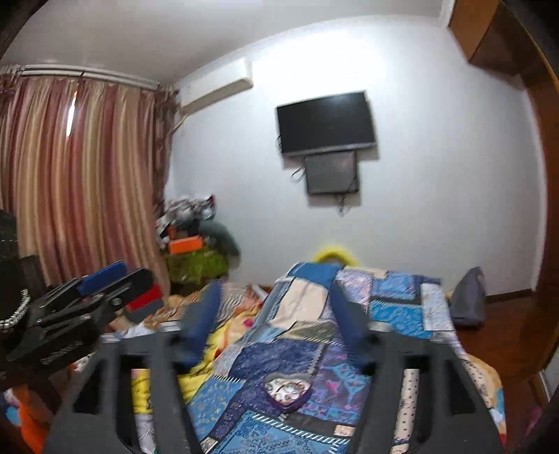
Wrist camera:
Query: What is the distance between the camera and the spot at [321, 232]?
Result: ~1.65 m.
Query: Compute the depth difference, the spot at [276, 87] minus the spot at [336, 79].
Result: ~0.22 m.
Query: I'm trying to tell which is farther from the camera, the spot at [333, 158] or the spot at [167, 214].
Result: The spot at [167, 214].
Query: What's the z-distance of the spot at [346, 248] from the camera?
Result: ~1.59 m.
